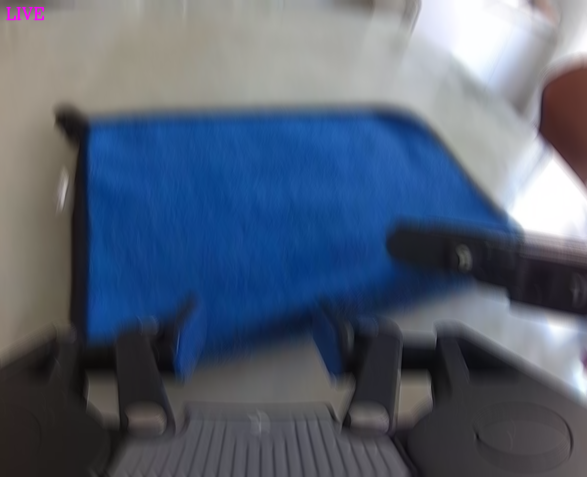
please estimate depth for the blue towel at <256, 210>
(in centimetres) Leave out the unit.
21.4

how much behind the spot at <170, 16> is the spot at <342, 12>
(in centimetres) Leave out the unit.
15.3

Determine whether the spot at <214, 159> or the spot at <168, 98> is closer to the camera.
spot at <214, 159>

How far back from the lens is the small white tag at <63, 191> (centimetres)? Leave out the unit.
20.1

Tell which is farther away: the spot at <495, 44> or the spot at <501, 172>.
spot at <495, 44>

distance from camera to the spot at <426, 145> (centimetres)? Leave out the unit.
30.3

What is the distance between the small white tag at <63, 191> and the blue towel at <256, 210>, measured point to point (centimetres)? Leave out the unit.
12.2

